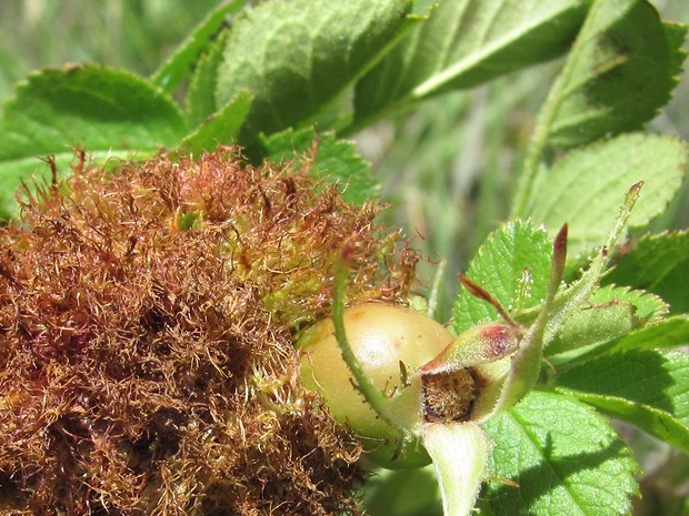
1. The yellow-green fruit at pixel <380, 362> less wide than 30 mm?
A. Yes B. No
A
